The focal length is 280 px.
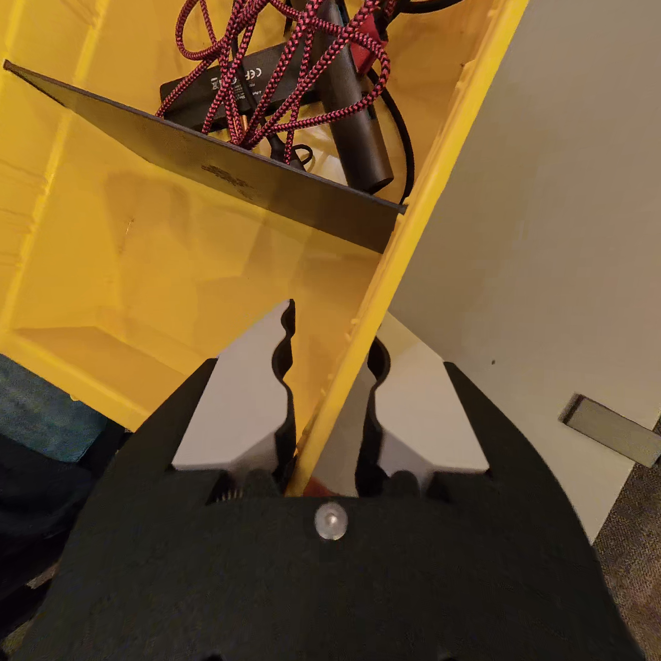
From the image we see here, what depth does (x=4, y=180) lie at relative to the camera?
0.14 meters

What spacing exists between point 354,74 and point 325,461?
0.22 metres

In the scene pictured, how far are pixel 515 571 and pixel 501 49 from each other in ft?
0.39

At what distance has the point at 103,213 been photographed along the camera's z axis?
18.5 cm

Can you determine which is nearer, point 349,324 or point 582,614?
point 582,614

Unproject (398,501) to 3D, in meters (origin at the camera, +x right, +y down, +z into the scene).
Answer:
(0.013, 0.032, 0.052)

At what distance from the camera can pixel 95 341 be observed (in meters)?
0.19

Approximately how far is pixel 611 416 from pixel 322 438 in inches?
6.42

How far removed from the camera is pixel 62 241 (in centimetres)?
17.4

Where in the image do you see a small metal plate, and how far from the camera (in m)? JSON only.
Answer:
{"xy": [608, 429], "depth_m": 0.150}

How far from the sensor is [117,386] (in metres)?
0.17

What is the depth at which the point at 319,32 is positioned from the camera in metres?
0.14

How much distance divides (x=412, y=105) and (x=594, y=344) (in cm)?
16.9

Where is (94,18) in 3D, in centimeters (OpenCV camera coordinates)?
(-12.6, -16.7, 14.8)

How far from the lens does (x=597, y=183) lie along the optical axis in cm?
15.0

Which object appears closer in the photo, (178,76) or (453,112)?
(453,112)

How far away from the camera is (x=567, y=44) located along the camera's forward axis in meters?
0.15

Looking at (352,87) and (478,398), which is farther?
(352,87)

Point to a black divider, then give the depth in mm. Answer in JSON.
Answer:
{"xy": [250, 186], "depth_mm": 148}
